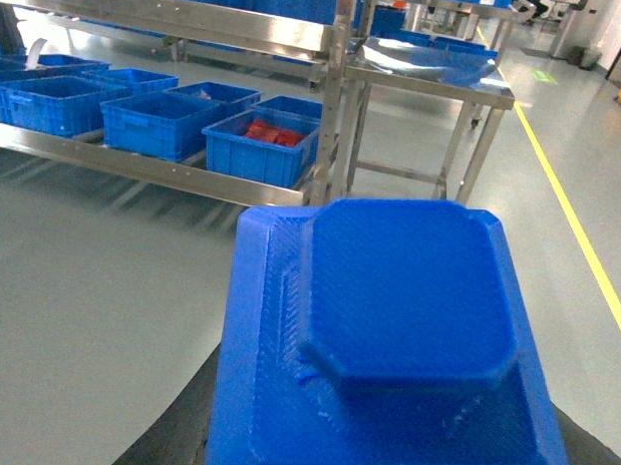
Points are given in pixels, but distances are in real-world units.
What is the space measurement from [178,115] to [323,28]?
1034mm

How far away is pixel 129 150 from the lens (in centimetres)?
158.1

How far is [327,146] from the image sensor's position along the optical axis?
1.455 m

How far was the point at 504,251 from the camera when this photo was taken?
61mm

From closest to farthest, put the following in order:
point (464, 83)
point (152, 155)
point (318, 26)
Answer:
point (318, 26) < point (464, 83) < point (152, 155)

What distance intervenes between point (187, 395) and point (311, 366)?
0.101 ft

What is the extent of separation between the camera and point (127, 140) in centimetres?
157.8

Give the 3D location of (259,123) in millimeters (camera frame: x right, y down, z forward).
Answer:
(-223, -477, 1796)

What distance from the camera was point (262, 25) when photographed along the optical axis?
1157 mm

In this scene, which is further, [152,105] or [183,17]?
[152,105]

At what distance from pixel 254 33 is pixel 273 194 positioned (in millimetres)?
529

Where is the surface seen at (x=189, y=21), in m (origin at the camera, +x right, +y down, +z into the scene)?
(-0.353, -0.617, 1.199)

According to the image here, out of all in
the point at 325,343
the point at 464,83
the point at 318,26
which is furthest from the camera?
the point at 464,83

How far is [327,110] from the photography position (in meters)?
1.370

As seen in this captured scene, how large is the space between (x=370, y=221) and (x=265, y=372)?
0.095 feet

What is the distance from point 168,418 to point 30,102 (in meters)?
1.862

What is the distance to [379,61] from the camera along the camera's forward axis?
144.2cm

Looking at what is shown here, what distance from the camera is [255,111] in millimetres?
1828

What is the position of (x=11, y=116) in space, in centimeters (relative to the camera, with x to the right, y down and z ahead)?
(-116.1, -45.1, 160.7)

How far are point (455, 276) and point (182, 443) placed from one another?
0.178 ft

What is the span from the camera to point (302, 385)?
2.47 inches

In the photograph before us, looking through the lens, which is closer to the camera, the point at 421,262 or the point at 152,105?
the point at 421,262

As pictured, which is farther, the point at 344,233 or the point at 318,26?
the point at 318,26
